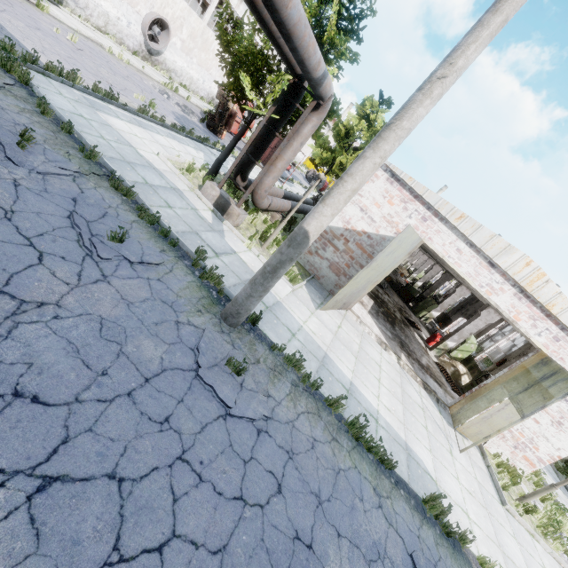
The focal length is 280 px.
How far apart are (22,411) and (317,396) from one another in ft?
16.2

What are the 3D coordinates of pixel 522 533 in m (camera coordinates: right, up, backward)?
(6.76, -7.09, -8.05)

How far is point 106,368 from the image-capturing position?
3.67 meters

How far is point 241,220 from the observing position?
10.3 meters

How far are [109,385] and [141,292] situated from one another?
1.88m

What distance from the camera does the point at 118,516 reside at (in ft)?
9.02

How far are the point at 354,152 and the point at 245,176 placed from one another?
15262 mm

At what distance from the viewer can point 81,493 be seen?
2695mm

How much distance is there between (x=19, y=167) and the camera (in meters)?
5.23

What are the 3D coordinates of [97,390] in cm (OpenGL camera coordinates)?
(-225, -129, -342)

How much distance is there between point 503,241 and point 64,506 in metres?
12.1

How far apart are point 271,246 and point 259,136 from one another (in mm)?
3846

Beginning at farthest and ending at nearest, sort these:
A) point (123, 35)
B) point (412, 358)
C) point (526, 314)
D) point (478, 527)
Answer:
1. point (123, 35)
2. point (412, 358)
3. point (526, 314)
4. point (478, 527)

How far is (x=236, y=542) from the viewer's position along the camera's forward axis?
128 inches

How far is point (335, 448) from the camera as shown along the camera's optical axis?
5.45m

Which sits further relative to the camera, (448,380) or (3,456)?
(448,380)

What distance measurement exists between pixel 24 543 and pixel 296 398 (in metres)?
4.20

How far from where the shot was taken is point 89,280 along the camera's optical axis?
4.47m

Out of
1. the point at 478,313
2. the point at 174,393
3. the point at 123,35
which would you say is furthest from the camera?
the point at 123,35

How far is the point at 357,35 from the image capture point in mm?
9500

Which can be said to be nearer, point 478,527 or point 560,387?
point 478,527

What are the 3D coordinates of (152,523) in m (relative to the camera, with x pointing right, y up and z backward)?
(-1.34, -2.43, -2.88)
